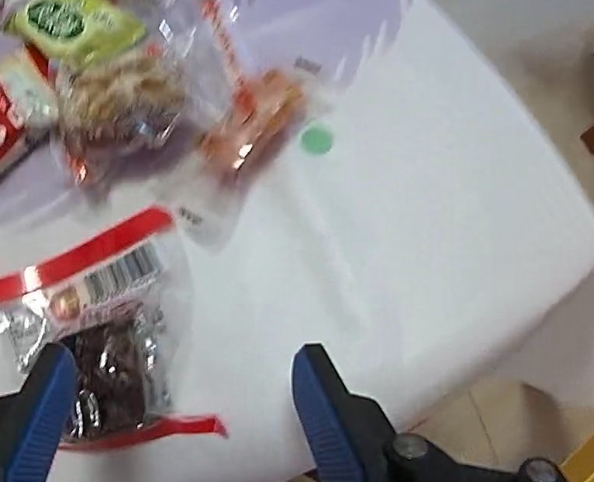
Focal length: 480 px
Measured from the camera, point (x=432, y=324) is 16.2 cm away.
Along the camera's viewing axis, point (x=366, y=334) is 16.2 cm out.
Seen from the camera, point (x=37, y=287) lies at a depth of 16.5 cm.
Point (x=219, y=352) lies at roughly 16.1 cm from the camera.
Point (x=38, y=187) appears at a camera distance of 18.3 cm.
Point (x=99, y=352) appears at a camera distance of 14.7 cm.
